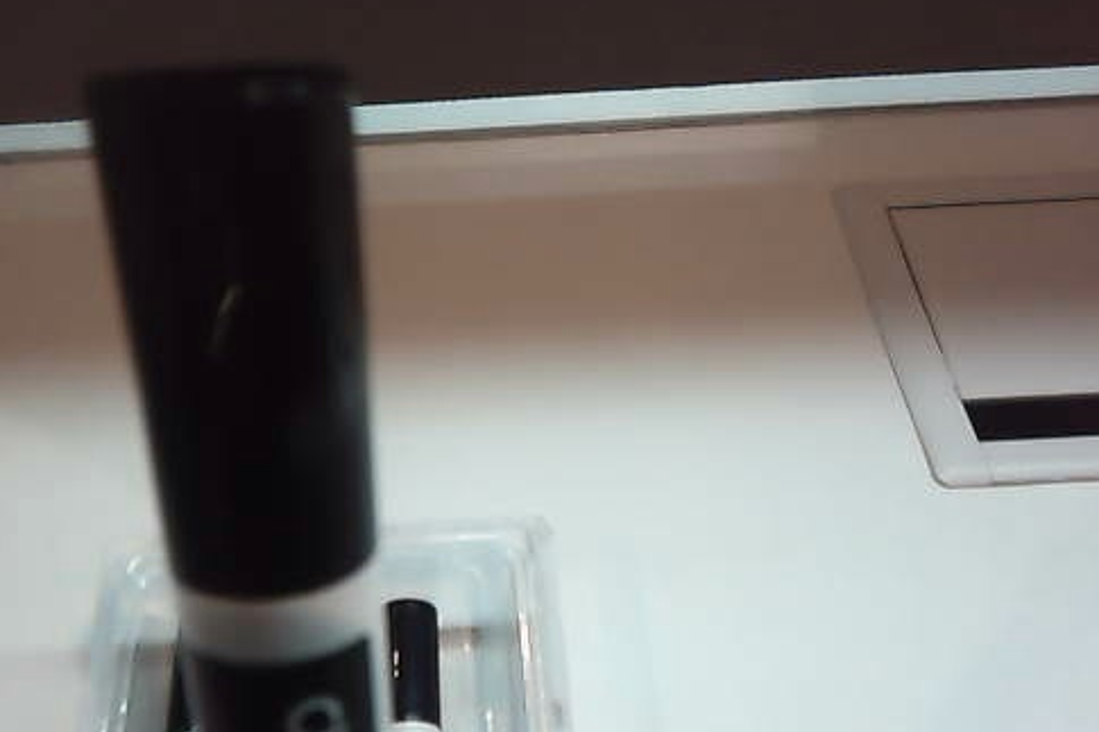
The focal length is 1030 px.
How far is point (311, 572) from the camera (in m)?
0.06
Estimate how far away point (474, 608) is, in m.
0.26
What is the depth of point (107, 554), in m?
0.28
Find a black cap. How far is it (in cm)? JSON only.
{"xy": [227, 177], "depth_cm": 5.1}
